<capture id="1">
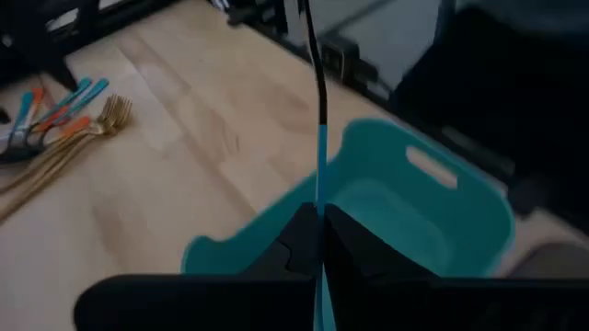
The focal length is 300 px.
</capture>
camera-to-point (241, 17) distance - 53.0 cm.
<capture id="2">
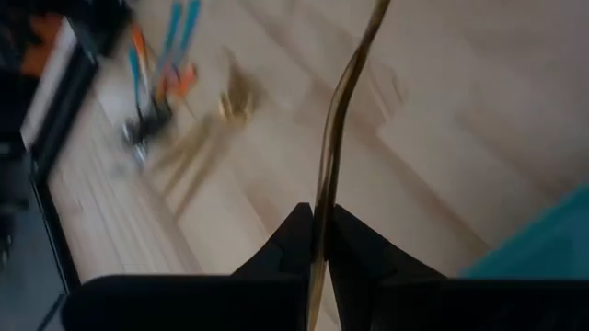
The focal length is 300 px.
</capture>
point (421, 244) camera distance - 22.7 cm.
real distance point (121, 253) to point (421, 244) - 42.9 cm.
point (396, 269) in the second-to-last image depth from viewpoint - 6.0 cm.
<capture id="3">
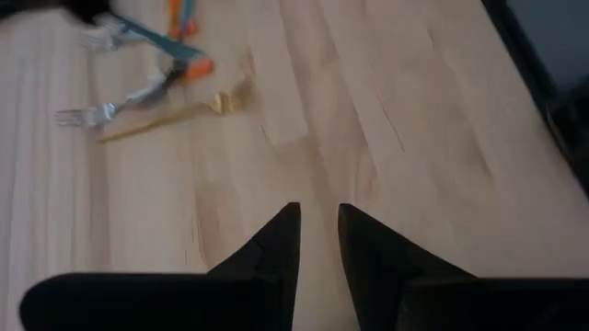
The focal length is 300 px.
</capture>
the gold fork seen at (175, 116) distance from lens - 34.7 cm.
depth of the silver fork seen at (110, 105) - 37.5 cm.
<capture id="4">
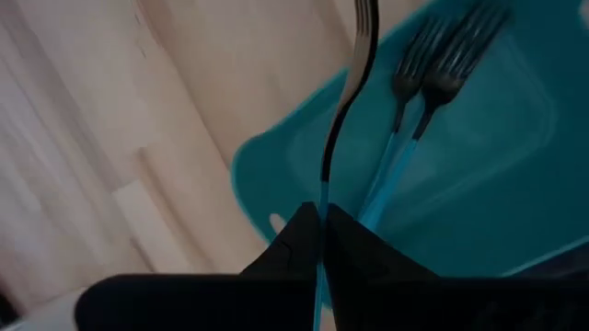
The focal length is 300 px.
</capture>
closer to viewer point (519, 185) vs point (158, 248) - Point (519, 185).
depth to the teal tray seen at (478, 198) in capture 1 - 21.8 cm.
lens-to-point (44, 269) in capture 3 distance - 33.9 cm.
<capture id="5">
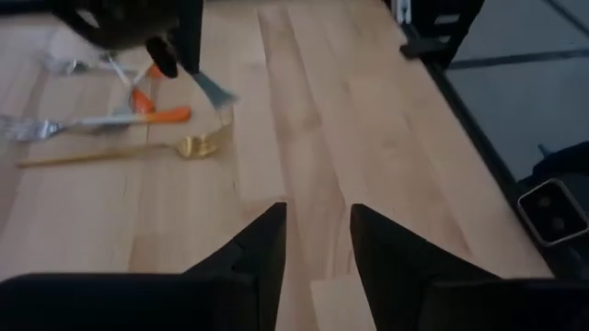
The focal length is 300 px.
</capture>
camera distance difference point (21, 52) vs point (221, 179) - 9.6 cm.
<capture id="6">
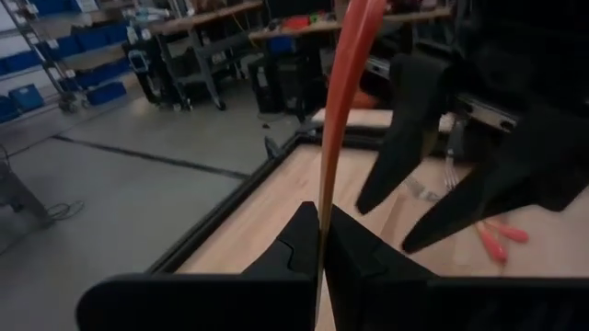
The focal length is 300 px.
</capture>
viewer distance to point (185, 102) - 378.8 cm.
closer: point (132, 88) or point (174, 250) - Point (174, 250).
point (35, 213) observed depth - 215.9 cm.
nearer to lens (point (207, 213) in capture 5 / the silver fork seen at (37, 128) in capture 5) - Point (207, 213) in capture 5.
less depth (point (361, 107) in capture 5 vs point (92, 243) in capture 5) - Point (92, 243) in capture 5.
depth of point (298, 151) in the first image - 34.8 cm.
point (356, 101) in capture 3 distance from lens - 30.0 cm.
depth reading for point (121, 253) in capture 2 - 44.7 cm.
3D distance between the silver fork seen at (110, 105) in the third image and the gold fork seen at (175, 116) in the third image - 10.0 cm.
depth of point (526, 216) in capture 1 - 26.8 cm.
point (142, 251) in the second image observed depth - 41.9 cm.
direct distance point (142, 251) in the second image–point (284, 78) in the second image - 31.7 cm.
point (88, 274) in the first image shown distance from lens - 29.2 cm.
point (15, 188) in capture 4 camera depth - 33.2 cm.
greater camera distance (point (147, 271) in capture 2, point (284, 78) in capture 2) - Point (147, 271) in capture 2.
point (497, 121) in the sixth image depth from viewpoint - 14.4 cm.
